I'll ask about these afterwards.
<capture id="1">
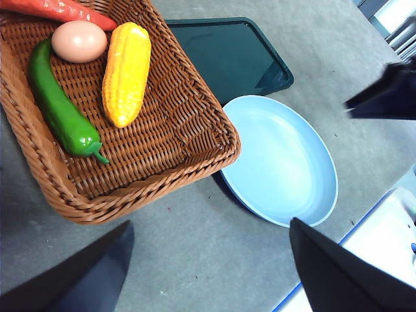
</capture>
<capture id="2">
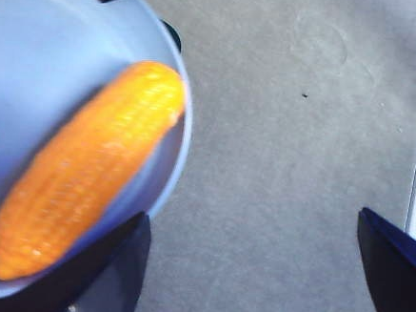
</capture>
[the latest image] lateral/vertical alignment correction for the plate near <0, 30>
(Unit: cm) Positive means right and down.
-16.0, -2.7
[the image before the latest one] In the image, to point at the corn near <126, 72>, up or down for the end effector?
up
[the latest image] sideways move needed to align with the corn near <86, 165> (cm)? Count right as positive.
-9.3
